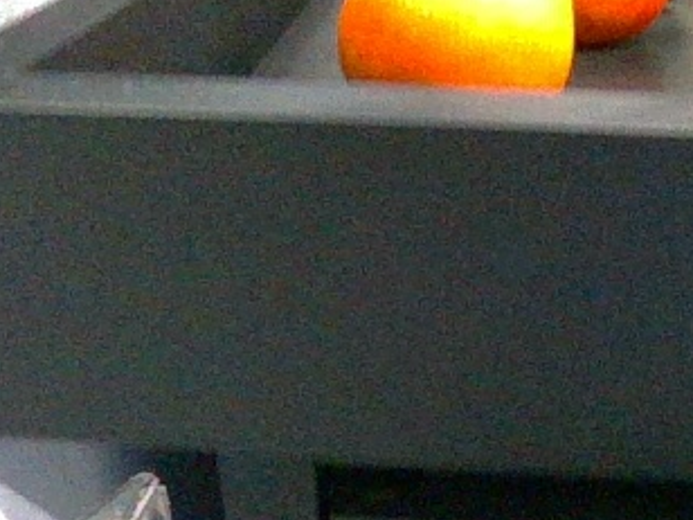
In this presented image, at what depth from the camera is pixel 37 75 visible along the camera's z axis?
20.1cm

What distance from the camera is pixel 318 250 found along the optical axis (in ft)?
0.630

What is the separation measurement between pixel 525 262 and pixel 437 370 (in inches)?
1.27

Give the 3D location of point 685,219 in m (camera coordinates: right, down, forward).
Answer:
(0.069, -0.008, 0.178)

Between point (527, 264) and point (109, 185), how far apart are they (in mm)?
88

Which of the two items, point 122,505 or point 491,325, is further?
point 491,325

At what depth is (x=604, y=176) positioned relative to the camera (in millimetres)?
177

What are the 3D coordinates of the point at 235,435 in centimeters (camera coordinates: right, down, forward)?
(-2.6, 4.2, 21.4)

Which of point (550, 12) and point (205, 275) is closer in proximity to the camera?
point (205, 275)

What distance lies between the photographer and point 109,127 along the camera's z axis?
0.187 meters

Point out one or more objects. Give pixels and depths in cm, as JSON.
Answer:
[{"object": "shelf", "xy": [514, 293], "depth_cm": 19.0}]

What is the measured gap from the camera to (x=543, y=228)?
18.3 centimetres

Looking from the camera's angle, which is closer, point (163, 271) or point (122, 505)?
point (122, 505)

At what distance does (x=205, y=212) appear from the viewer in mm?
192

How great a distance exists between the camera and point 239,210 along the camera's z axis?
191mm

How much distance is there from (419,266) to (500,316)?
0.82 inches

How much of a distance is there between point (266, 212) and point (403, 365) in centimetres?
4.5

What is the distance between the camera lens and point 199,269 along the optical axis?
197 mm
